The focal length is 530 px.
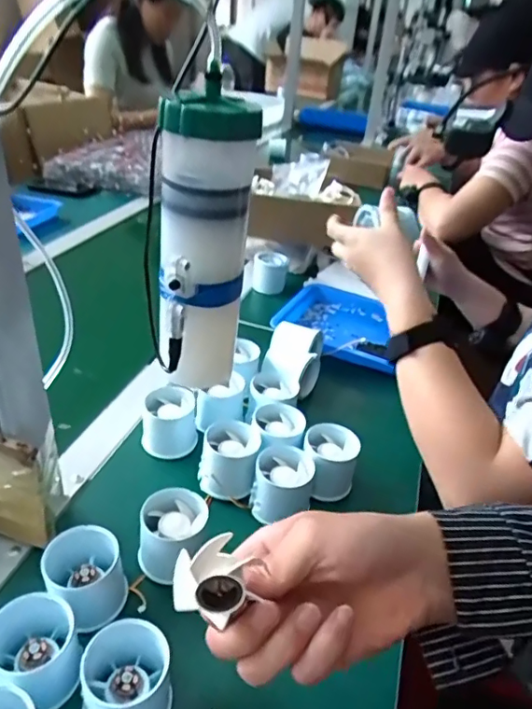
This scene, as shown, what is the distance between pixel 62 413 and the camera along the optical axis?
107.4cm

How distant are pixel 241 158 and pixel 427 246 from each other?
1.612 ft

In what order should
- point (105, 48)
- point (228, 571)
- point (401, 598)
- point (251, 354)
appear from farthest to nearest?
point (105, 48) → point (251, 354) → point (401, 598) → point (228, 571)

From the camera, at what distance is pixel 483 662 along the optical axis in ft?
1.196

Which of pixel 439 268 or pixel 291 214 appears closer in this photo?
pixel 439 268

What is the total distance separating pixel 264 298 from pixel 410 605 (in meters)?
0.627

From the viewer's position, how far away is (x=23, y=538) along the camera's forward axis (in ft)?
1.403

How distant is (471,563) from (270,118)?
8.414ft

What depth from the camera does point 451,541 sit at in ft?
1.034

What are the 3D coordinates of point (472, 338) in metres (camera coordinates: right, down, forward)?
(0.293, -0.023, 0.753)

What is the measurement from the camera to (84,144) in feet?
4.793

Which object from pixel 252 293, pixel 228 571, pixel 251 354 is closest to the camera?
pixel 228 571

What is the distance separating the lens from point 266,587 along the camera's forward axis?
27.9 centimetres

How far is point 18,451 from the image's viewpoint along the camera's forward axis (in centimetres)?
38.1

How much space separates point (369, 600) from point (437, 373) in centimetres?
23.9

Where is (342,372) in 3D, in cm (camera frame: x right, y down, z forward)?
(10.2, 2.4, 71.0)

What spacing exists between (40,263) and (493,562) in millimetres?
851

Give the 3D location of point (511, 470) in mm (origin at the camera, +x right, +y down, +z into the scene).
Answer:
(200, 95, 432)

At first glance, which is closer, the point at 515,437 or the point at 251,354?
the point at 515,437

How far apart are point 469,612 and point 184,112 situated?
0.320m

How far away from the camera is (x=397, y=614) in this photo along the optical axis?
29.6 centimetres

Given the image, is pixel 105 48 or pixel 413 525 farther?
pixel 105 48

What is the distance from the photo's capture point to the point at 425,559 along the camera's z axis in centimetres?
30.4
